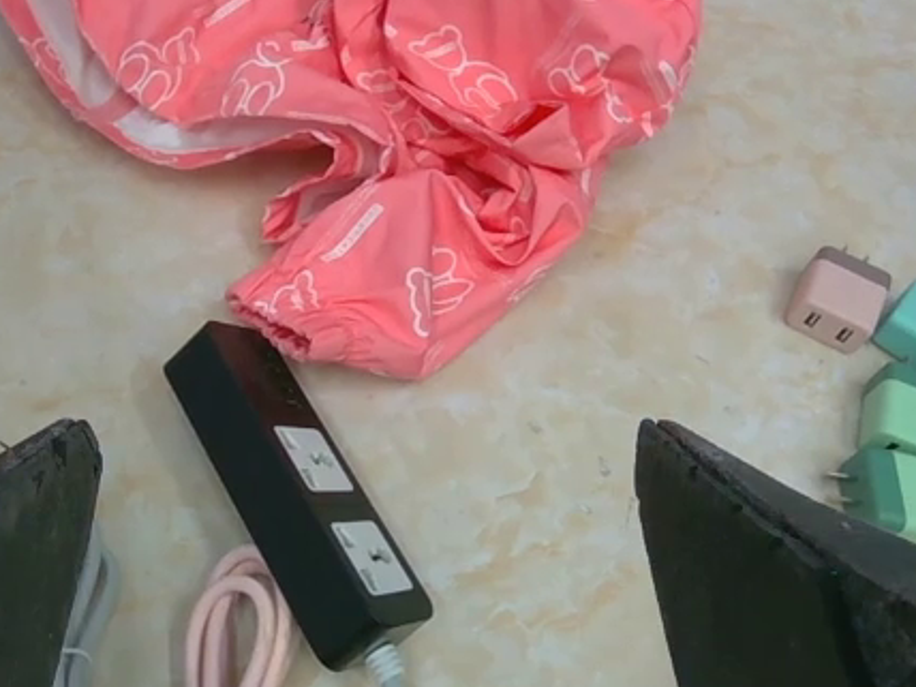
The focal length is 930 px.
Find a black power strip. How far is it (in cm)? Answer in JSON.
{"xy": [352, 587], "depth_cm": 35.2}
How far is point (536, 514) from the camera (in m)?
0.434
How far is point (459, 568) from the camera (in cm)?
41.6
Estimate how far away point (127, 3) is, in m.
0.548
